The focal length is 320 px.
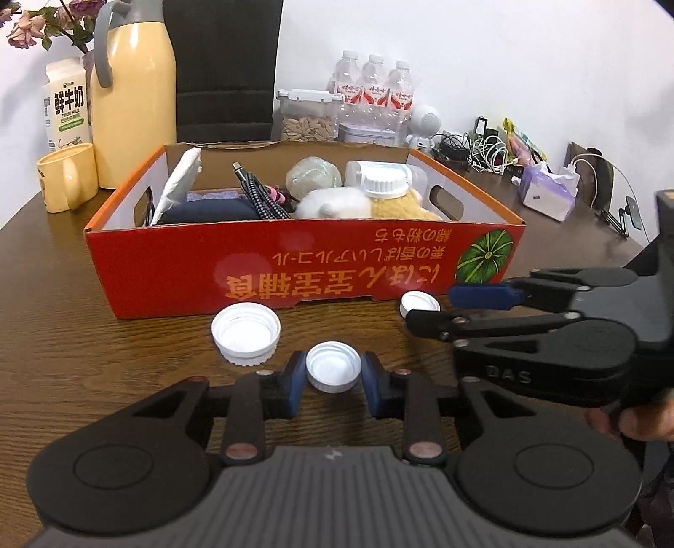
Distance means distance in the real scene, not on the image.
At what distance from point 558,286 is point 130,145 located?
497 millimetres

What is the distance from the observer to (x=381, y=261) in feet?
0.68

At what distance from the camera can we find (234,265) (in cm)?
17.9

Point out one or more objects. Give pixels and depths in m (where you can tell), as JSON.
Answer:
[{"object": "purple tissue pack", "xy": [546, 193], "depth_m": 0.486}, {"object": "small white cap", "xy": [333, 366], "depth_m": 0.155}, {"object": "table", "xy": [55, 337]}, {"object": "full yellow mug", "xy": [70, 176]}, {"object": "red box", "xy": [295, 269], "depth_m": 0.193}, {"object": "bigger white cap", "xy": [245, 333], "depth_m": 0.174}]

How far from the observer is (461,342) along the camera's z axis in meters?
0.14

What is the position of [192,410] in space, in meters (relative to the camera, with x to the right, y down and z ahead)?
(-0.039, 0.035, 0.074)

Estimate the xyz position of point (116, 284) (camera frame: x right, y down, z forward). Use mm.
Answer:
(-137, 2, 163)

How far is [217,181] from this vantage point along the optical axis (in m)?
0.36

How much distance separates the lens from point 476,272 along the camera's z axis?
244 mm

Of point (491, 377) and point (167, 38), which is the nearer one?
point (491, 377)

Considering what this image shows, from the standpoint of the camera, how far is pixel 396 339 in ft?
0.68

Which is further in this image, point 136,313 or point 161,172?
point 161,172

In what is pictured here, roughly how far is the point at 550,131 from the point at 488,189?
579 millimetres

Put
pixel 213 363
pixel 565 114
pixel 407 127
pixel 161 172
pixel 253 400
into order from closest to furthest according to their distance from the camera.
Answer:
pixel 253 400, pixel 213 363, pixel 161 172, pixel 407 127, pixel 565 114

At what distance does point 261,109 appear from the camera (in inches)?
19.27

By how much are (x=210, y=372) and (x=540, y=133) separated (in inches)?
44.19

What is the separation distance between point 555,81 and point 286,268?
3.642ft

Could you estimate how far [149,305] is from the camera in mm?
180
